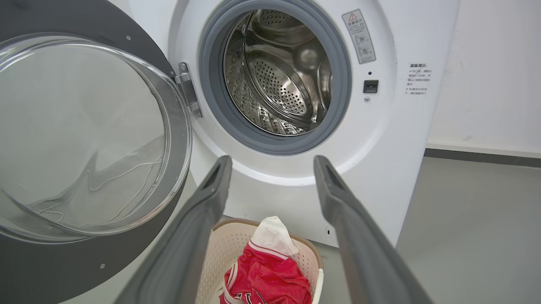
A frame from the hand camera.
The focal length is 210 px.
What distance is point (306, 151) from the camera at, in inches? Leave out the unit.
19.0
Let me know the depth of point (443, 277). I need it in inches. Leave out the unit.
20.1
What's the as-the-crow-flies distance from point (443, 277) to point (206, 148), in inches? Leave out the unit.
28.2
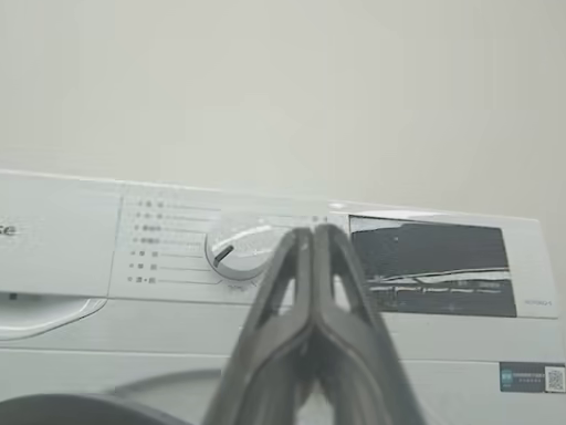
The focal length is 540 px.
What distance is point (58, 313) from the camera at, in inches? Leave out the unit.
16.2
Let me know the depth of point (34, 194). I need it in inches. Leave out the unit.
17.0
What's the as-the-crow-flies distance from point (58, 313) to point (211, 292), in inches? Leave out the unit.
4.4
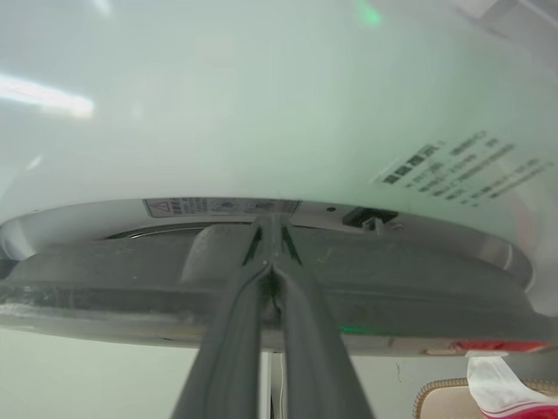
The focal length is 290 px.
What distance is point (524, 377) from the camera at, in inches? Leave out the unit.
14.6
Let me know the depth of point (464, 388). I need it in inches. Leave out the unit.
16.9
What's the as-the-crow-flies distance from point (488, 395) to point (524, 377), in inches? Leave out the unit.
2.1
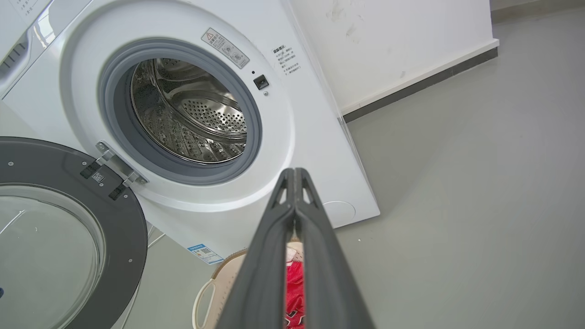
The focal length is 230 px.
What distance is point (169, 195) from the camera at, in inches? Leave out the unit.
24.2
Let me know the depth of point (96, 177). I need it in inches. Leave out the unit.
19.5
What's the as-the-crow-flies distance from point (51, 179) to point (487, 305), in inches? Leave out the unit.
34.5
